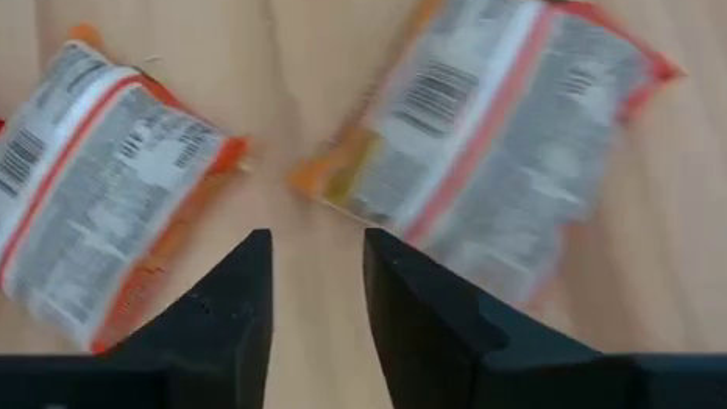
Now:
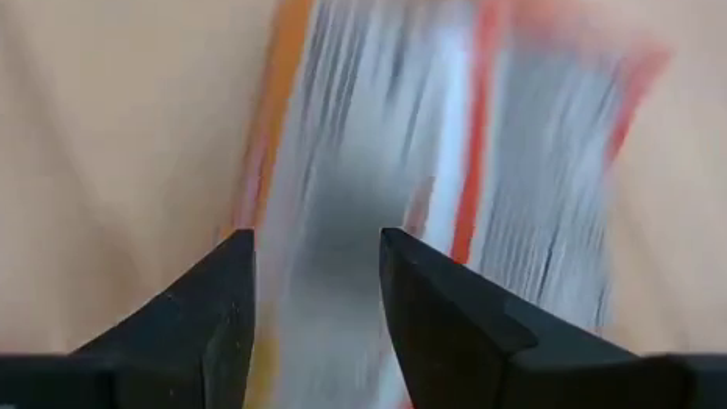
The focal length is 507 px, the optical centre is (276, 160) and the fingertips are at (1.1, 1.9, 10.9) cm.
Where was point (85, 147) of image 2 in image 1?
[289, 54]
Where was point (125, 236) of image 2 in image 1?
[298, 110]
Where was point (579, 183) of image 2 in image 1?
[586, 112]
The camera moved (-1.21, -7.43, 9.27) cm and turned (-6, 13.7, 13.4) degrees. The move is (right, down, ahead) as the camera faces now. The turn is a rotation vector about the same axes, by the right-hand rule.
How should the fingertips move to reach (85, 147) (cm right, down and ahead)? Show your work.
Match in image 1: (289, 54)
Lens distortion: small
Without the rotation = (289, 54) rotated by (6, -13.7, -13.4) degrees = (132, 8)
Shift in y = 8 - 147 = -139 px
Pixels from centre = 8 - 160 = -152 px
Depth = (focal length * move down - pixels from centre * move ahead) / shift = (507 * (-7.43) - (-152) * 9.27) / (-139) = (-3767.01 - (-1409.04)) / (-139) = -2357.97 / (-139) = 17.0 cm
Right of the camera = (x - centre x) * depth / focal length = (85 - 276) * 17.0 / 507 = -6.4 cm
Down from the camera = (y - centre y) * depth / focal length = (147 - 160) * 17.0 / 507 = -0.4 cm
Offset = (right, down, depth) - fingertips = (-6.4, -0.4, 17.0) - (1.1, 1.9, 10.9) = (-7.5, -2.3, 6.1) cm
Between the fingers? no
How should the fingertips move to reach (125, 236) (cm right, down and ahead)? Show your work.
Match in image 1: (298, 110)
Lens distortion: small
Without the rotation = (298, 110) rotated by (6, -13.7, -13.4) degrees = (157, 65)
Shift in y = 65 - 236 = -171 px
Pixels from centre = 65 - 160 = -95 px
Depth = (focal length * move down - pixels from centre * move ahead) / shift = (507 * (-7.43) - (-95) * 9.27) / (-171) = (-3767.01 - (-880.65)) / (-171) = -2886.36 / (-171) = 16.9 cm
Right of the camera = (x - centre x) * depth / focal length = (125 - 276) * 16.9 / 507 = -5.0 cm
Down from the camera = (y - centre y) * depth / focal length = (236 - 160) * 16.9 / 507 = 2.5 cm
Offset = (right, down, depth) - fingertips = (-5.0, 2.5, 16.9) - (1.1, 1.9, 10.9) = (-6.1, 0.6, 6.0) cm
Between the fingers? no
